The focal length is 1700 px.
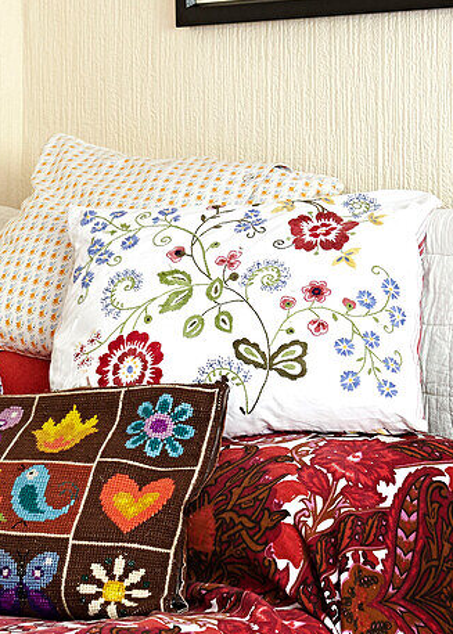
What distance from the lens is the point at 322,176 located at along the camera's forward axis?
112 inches

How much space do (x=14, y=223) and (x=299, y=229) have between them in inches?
26.8

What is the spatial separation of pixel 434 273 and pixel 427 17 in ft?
1.55

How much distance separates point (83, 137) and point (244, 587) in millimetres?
1492

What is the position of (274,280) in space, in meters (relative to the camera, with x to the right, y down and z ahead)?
(0.07, -0.05, 2.44)

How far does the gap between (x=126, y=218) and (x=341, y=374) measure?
0.47 m

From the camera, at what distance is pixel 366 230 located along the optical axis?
249cm

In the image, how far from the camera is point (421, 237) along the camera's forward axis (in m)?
2.57

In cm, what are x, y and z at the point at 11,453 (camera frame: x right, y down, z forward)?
(-28, 18, 223)

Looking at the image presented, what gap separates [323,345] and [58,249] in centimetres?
62

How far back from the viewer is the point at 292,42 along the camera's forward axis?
2983 millimetres

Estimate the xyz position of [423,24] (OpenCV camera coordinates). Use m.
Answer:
(0.32, -0.47, 2.76)

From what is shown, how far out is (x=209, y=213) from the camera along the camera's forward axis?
2.57 meters

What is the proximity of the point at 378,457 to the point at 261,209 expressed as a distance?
482mm

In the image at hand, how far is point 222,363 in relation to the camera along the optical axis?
7.85ft

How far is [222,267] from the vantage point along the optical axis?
2467 millimetres

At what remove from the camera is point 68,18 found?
11.3ft

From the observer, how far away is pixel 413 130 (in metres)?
2.79
